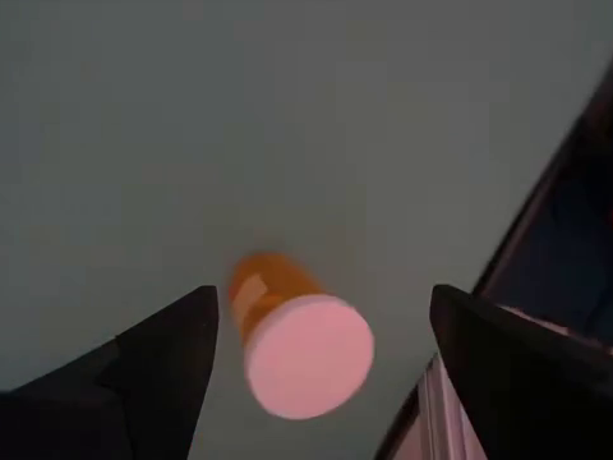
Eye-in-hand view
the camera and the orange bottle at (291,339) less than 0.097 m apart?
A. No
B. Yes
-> A
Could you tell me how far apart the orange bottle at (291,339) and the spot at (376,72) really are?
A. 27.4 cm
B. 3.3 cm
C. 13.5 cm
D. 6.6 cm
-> C
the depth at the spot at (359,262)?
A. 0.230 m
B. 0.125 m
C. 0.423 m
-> A
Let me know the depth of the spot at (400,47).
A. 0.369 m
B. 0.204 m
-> B
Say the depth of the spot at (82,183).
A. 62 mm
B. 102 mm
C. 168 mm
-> C
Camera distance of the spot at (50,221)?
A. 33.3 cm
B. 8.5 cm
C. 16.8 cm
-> C
